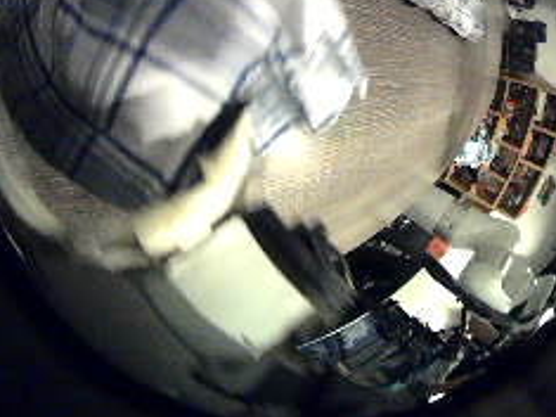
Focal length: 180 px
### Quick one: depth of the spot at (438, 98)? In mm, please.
~108 mm.

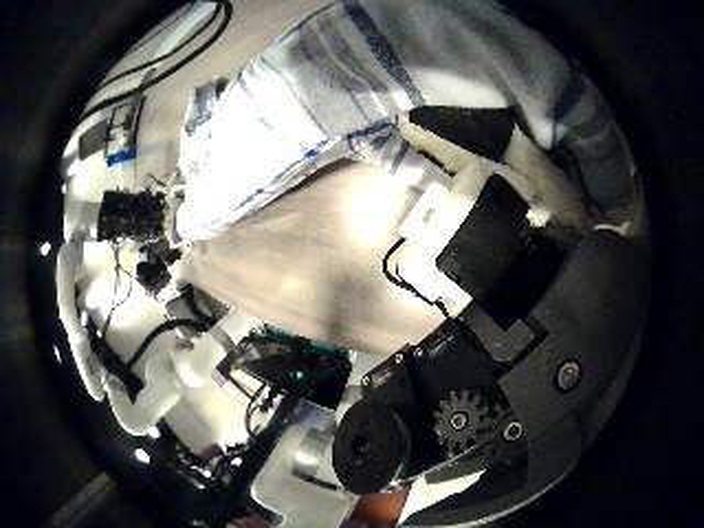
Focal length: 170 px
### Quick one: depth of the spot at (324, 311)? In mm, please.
~271 mm.

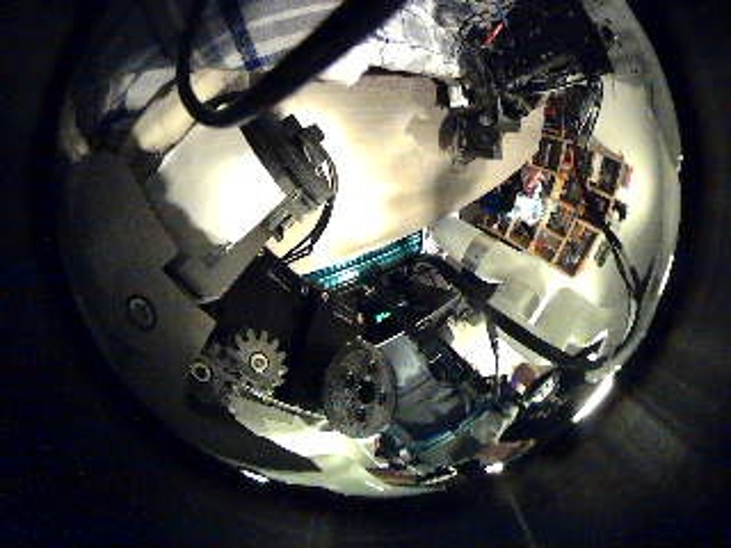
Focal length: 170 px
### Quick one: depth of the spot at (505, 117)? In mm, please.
~175 mm.

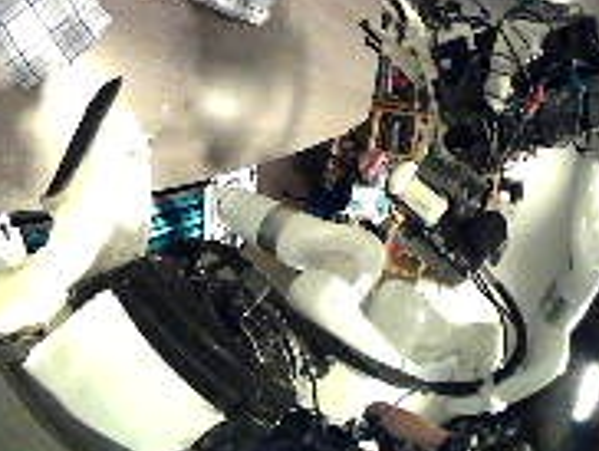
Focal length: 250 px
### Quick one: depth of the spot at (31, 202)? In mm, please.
~165 mm.

